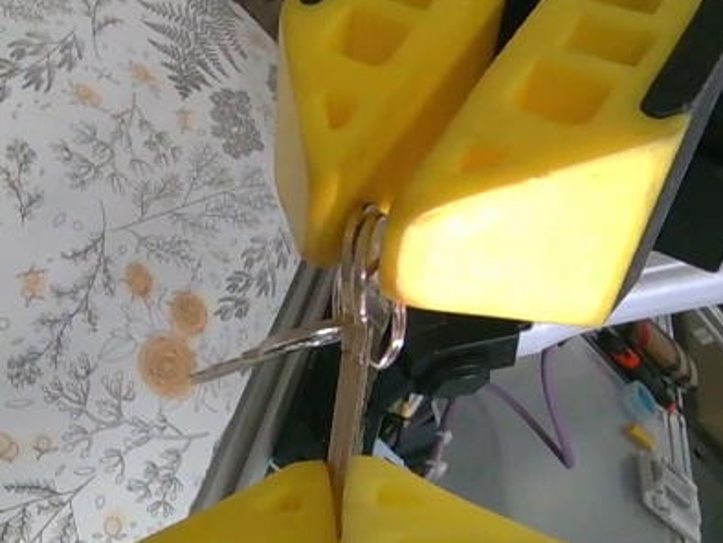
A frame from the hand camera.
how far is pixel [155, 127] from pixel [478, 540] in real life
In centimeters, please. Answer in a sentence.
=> In the real scene, pixel [478, 540] and pixel [155, 127] are separated by 46.8 centimeters, point to point.
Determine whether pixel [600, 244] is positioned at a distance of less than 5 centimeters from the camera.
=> no
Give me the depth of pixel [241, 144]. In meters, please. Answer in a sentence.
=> In camera coordinates, pixel [241, 144] has a depth of 0.554 meters.
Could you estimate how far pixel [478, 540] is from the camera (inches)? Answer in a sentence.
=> In camera coordinates, pixel [478, 540] has a depth of 2.9 inches.
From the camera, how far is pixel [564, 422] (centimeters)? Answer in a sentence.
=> The distance from the camera to pixel [564, 422] is 74.3 centimeters.
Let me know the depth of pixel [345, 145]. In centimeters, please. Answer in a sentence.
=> The range from the camera to pixel [345, 145] is 8.7 centimeters.
